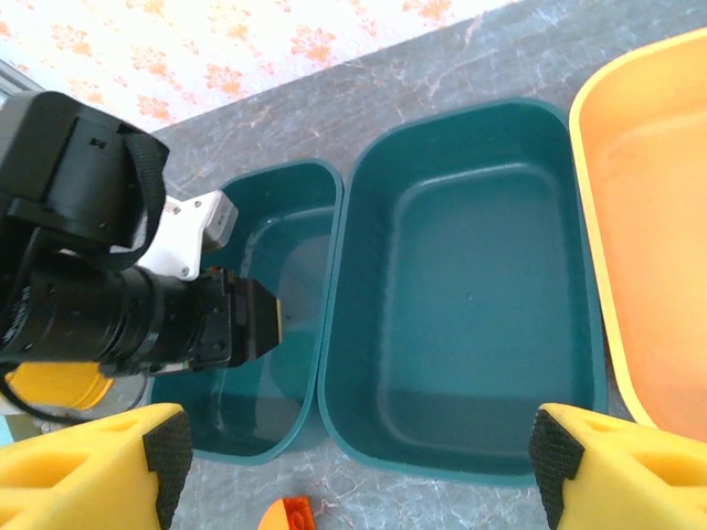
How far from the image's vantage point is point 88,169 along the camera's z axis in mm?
195

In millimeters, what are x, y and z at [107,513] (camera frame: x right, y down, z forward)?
(-38, 38, 65)

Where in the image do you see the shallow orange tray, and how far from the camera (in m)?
(652, 221), 0.278 m

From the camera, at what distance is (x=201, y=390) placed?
1.270 feet

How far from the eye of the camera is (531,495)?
0.834ft

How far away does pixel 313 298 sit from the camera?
15.33 inches

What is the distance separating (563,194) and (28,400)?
20.82 inches

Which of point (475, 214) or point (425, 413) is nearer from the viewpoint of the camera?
point (425, 413)

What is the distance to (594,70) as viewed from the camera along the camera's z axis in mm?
349

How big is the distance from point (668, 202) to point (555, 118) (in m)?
0.092

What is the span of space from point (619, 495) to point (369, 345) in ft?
0.872

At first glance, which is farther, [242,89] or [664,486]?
[242,89]

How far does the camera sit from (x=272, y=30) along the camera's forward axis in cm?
48.6

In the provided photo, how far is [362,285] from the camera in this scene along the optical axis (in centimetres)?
33.0

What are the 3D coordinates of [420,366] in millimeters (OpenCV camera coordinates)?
(46, 77, 316)

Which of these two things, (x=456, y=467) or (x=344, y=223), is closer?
(x=456, y=467)

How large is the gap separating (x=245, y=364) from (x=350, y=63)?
0.359m

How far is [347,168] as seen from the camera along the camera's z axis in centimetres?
44.0
